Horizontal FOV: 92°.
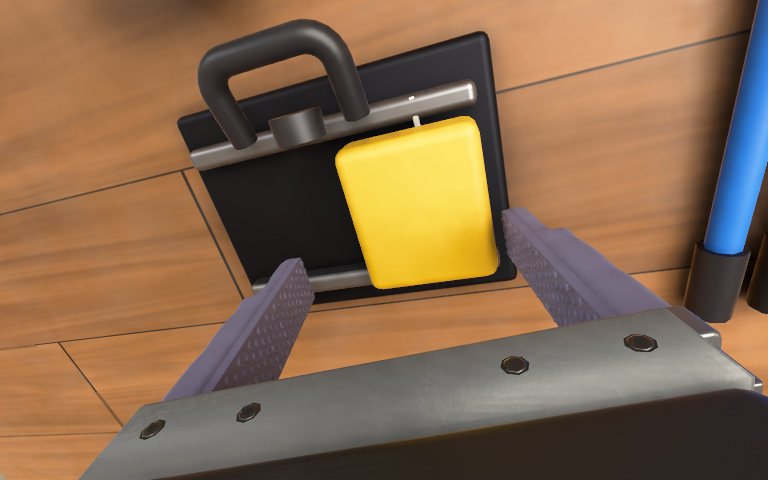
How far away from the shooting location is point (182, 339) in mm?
309

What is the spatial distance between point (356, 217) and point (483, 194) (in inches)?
2.31

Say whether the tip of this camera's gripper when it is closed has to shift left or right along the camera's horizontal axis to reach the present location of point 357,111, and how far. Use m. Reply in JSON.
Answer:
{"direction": "left", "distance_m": 0.021}

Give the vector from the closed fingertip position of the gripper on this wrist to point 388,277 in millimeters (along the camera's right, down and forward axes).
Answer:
(-7, 11, 1)

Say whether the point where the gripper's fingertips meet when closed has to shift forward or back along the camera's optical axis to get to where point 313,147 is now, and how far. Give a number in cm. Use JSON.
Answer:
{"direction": "forward", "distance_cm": 2.3}

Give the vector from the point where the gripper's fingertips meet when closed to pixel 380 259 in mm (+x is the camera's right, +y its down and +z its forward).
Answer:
(-11, 1, -3)

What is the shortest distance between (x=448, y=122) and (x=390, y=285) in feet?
0.273

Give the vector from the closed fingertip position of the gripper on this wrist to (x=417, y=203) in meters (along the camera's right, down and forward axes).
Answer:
(0.006, -0.025, -0.019)

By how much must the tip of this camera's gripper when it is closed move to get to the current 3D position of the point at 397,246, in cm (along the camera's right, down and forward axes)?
(-0.3, -0.5, -0.8)

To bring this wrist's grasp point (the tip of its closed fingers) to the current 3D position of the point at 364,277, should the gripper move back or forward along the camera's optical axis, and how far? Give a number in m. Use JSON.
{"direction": "forward", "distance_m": 0.039}

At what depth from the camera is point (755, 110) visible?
0.161 metres

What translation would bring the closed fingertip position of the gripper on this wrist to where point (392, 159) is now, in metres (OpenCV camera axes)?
(-0.006, -0.043, -0.026)

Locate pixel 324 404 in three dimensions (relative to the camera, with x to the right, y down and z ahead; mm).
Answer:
(-11, 30, 68)

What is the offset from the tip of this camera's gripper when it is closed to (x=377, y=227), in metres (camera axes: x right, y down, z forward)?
(-0.013, -0.014, -0.011)

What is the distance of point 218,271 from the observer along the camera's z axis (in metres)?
0.271

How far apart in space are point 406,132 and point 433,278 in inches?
2.79

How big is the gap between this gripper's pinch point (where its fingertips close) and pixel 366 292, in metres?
0.070

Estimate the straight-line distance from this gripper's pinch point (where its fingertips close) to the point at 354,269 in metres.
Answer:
0.051

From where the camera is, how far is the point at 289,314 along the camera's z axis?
0.516 feet

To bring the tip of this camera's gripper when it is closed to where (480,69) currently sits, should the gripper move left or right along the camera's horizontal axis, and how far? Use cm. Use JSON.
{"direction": "right", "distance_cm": 3.7}
